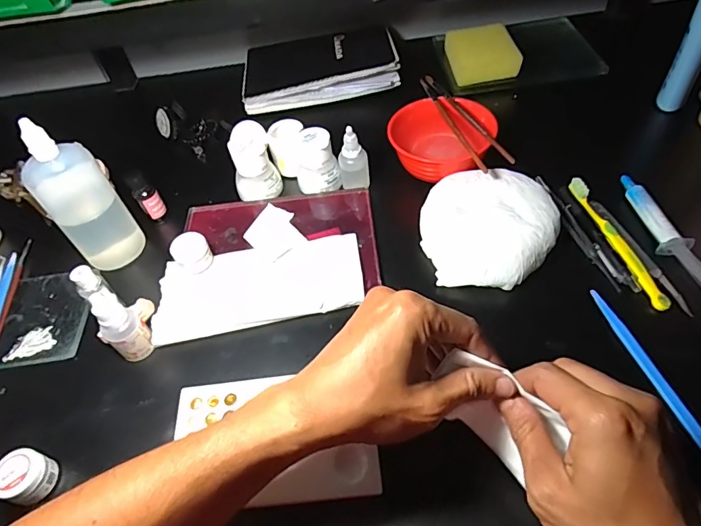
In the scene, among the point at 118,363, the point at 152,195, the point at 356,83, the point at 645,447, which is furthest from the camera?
the point at 356,83

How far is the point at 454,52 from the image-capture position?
0.621m

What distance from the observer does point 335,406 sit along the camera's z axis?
250 millimetres

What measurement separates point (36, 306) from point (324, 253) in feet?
0.947

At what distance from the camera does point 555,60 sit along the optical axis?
2.066 ft

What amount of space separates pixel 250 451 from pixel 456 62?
21.70 inches

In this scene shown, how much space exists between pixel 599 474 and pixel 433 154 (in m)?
0.365

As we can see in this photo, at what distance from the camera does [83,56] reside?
0.639m

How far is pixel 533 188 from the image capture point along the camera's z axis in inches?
17.22

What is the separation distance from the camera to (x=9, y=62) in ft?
1.916

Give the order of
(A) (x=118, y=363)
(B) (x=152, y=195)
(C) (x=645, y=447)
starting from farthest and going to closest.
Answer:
1. (B) (x=152, y=195)
2. (A) (x=118, y=363)
3. (C) (x=645, y=447)

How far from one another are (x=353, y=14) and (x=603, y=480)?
2.261 ft

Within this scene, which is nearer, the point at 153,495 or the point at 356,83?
the point at 153,495

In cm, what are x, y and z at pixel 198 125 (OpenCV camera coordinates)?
(-19.6, -17.8, 59.9)

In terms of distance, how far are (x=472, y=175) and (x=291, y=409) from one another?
0.989 ft

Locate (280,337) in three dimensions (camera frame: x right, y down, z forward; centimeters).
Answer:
(-6.2, 6.6, 40.9)

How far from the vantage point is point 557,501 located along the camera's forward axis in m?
0.239

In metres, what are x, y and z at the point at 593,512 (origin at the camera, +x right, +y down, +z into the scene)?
(0.118, 0.120, 0.224)

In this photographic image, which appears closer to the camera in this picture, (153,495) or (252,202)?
(153,495)

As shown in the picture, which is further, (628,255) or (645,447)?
(628,255)

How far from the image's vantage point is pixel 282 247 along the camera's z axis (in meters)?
0.455

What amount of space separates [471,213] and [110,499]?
1.139 feet

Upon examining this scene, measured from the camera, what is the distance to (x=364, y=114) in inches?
24.53
